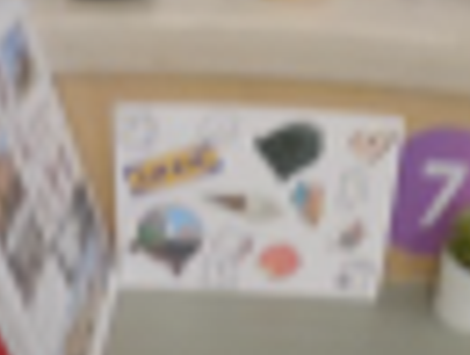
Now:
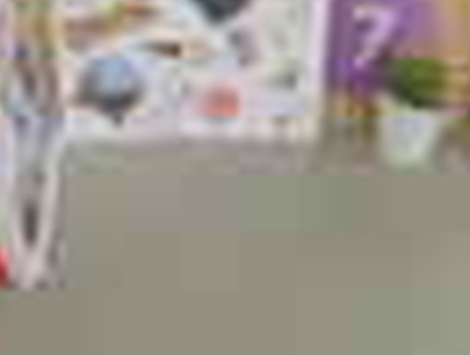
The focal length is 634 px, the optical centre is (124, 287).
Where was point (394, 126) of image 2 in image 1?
[456, 291]
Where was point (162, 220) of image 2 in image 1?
out of view
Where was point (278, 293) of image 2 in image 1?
out of view
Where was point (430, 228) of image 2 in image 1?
out of view
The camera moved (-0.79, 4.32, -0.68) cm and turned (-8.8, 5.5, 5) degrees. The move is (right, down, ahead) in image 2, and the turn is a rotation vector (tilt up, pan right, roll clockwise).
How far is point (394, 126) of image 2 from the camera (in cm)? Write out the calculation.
Match in image 1: (456, 291)
Lens distortion: too large to triangulate
Depth: about 46.6 cm
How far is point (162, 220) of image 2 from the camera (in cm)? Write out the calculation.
Match in image 1: out of view, so can't triangulate
Depth: about 45.4 cm
